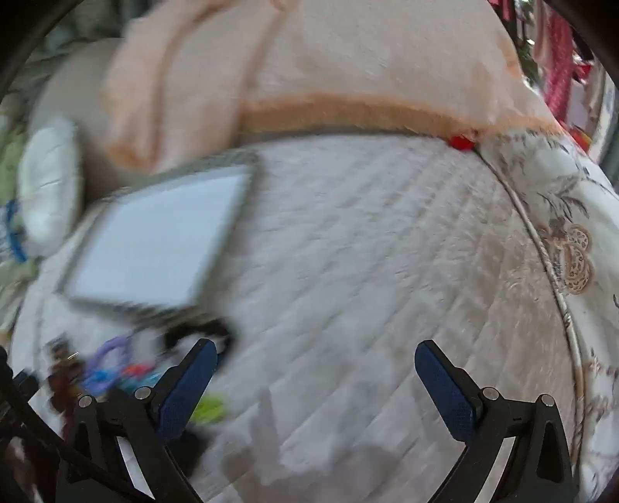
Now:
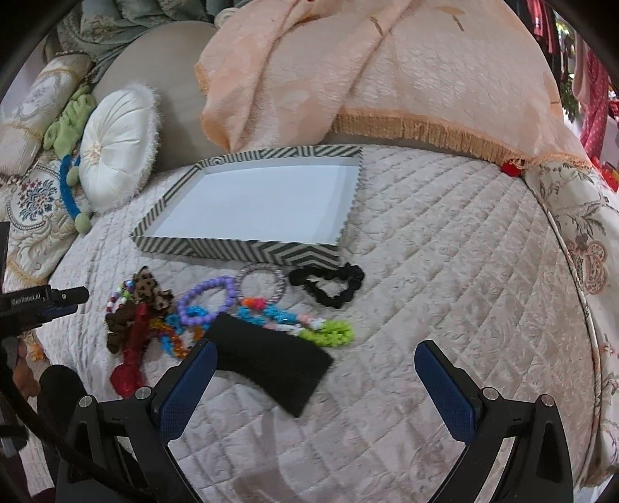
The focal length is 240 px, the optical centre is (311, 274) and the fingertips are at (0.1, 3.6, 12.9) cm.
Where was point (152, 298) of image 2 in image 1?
[65, 367]
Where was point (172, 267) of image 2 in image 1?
[87, 325]
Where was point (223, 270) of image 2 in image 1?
[119, 328]
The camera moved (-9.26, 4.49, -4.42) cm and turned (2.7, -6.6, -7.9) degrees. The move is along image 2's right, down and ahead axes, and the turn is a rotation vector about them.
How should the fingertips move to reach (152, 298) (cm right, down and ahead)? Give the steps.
Match in image 1: (65, 367)
Lens distortion: too large to triangulate
Depth: about 20.9 cm
Right of the camera: about -16.6 cm
Down from the camera: about 2.6 cm
From the fingertips = (right, down, depth) - fingertips = (-16.6, 2.6, 20.9) - (0.1, 3.6, 12.9) = (-16.7, -1.0, 8.0) cm
If I closed now, would that point be between the fingertips? no
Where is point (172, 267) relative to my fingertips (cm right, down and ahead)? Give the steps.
Match in image 1: (87, 325)
Lens distortion: too large to triangulate
Depth: about 28.6 cm
Right of the camera: about -18.8 cm
Down from the camera: about -0.9 cm
From the fingertips = (right, down, depth) - fingertips = (-18.8, -0.9, 28.6) - (0.1, 3.6, 12.9) = (-18.9, -4.5, 15.7) cm
If I closed now, would that point be between the fingertips? no
